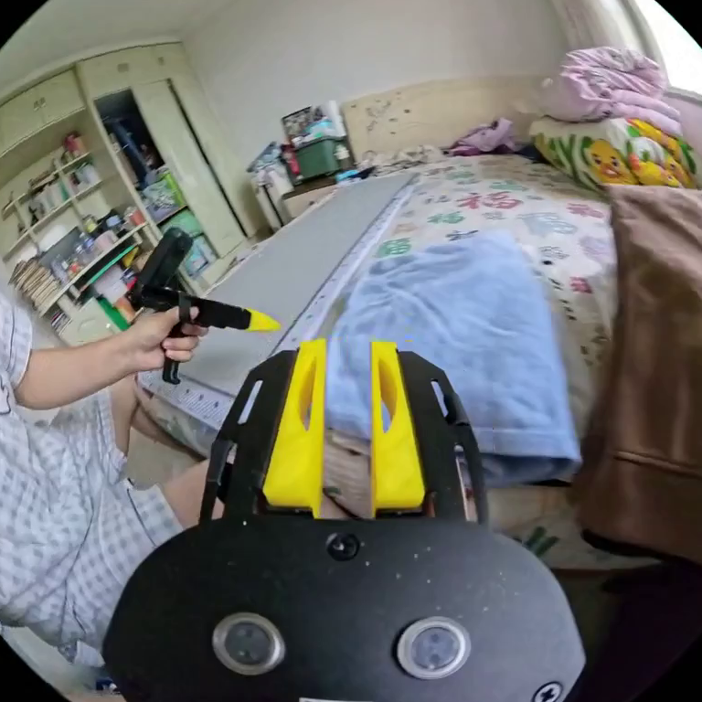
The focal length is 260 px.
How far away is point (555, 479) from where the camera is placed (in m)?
0.23

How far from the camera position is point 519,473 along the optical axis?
24.0cm

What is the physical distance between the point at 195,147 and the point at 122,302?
6.980 ft

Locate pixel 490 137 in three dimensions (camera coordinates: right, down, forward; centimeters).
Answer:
(112.2, -171.1, 146.9)

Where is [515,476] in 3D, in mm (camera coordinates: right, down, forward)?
(191, 145, 243)

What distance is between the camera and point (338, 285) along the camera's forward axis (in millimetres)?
678

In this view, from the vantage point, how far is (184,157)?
2244 millimetres

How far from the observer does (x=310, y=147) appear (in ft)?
7.17

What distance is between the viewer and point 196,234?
107.08 inches

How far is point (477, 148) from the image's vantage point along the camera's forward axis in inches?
61.99

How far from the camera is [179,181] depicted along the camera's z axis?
232.5cm

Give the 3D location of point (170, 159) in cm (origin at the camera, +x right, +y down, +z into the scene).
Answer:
(-215.4, -228.6, 211.6)

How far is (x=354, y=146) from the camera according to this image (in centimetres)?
226.6
